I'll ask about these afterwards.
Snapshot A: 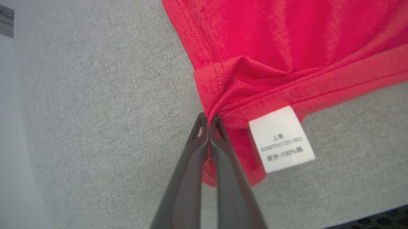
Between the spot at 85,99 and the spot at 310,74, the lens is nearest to the spot at 310,74.
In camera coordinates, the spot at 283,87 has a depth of 11.0 cm.
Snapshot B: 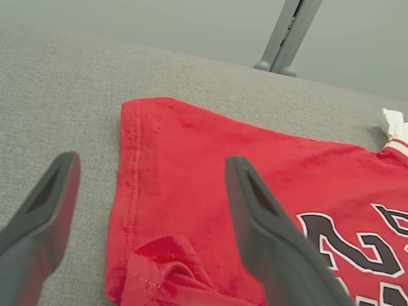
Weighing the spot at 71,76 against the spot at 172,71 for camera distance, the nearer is the spot at 71,76.
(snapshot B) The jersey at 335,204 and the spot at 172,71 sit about 23.6 cm from each other.
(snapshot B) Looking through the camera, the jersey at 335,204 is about 31.5 cm away.
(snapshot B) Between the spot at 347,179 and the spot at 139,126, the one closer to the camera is the spot at 139,126.
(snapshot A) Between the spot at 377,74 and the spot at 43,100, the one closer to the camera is the spot at 377,74.
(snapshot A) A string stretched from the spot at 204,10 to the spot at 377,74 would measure 13.7 cm.
